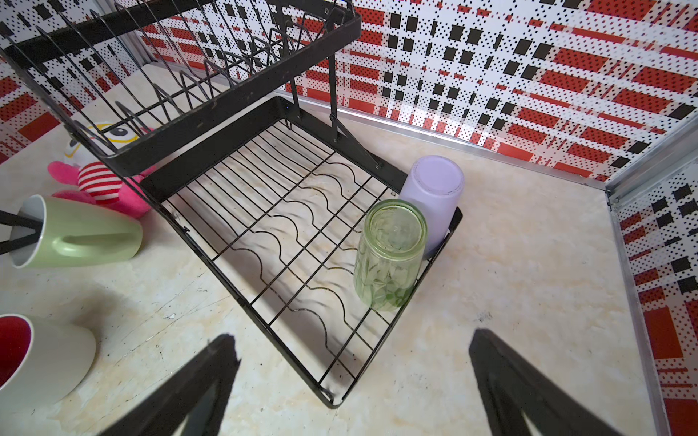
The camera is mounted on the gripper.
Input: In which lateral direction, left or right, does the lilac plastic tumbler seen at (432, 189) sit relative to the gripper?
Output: Going by the photo, right.
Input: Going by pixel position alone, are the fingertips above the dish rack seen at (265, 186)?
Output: No.
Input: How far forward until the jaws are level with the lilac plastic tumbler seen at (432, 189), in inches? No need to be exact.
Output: It's 8 inches.
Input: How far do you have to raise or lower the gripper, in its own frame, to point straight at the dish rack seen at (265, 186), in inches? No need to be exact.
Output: The gripper's vertical error to the dish rack seen at (265, 186), expressed in its own frame, is 3 inches down.
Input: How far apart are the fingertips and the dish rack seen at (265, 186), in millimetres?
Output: The fingertips are 390 millimetres from the dish rack seen at (265, 186).
